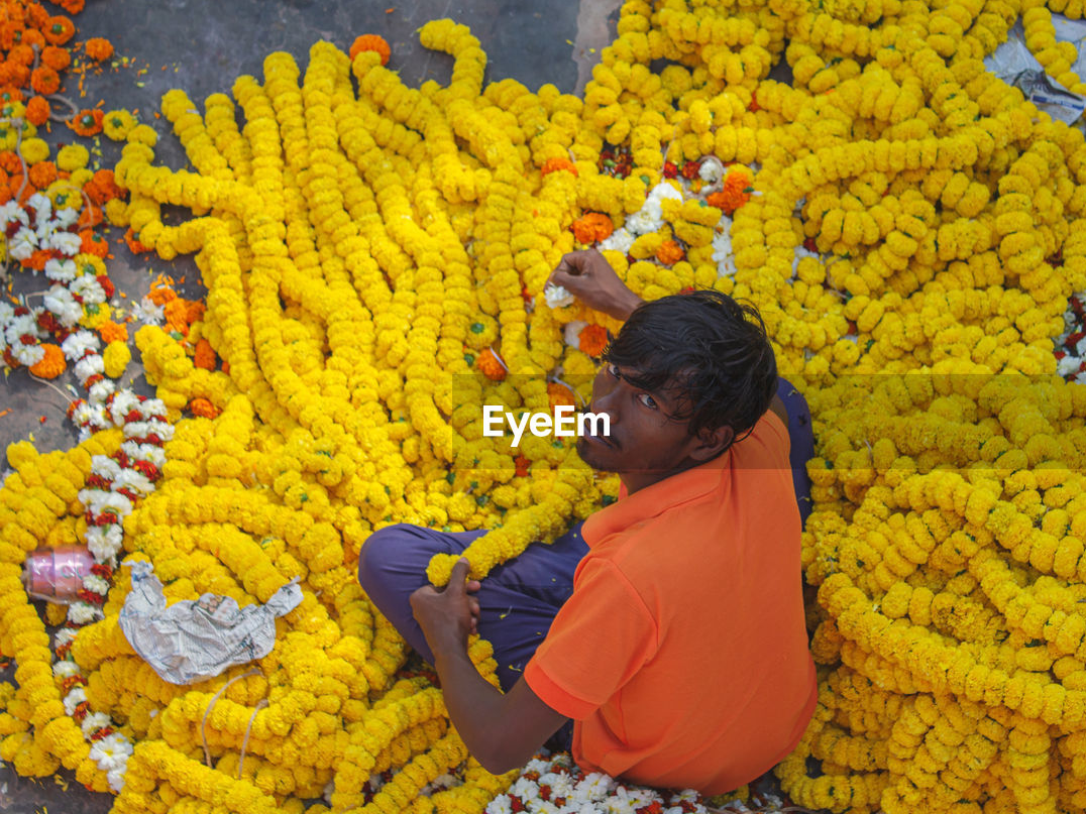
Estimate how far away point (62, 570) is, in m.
2.568
